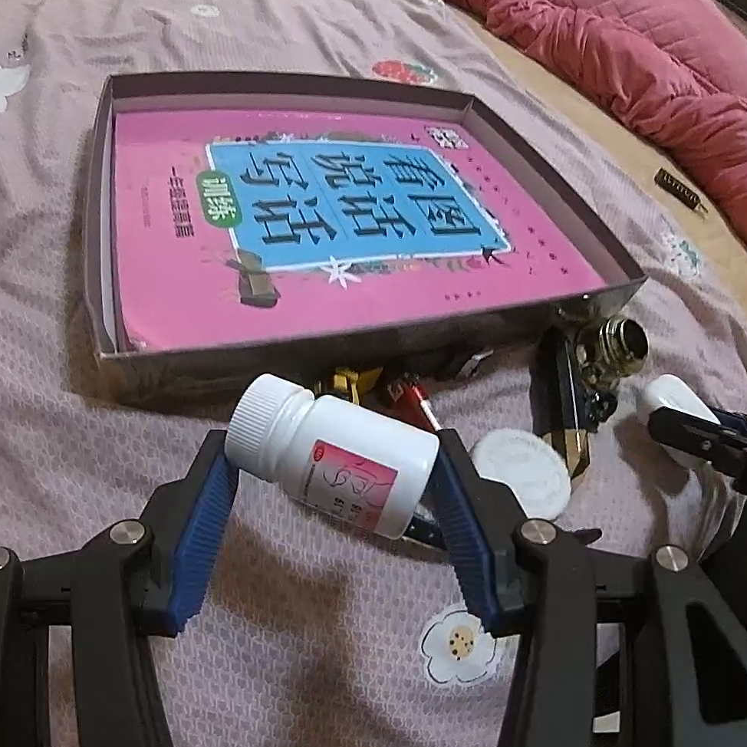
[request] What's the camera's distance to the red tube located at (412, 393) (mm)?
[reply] Close to 192 mm.
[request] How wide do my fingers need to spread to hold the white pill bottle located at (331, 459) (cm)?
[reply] Approximately 2.6 cm.
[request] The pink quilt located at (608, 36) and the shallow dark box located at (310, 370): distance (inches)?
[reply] About 33.5 in, straight-line.
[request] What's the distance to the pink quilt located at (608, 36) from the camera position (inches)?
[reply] The camera is 24.5 in from the pink quilt located at (608, 36).
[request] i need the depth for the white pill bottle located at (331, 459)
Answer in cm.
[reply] The depth is 9.9 cm.
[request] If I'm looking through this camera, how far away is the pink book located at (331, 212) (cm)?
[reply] It's roughly 25.5 cm from the lens.
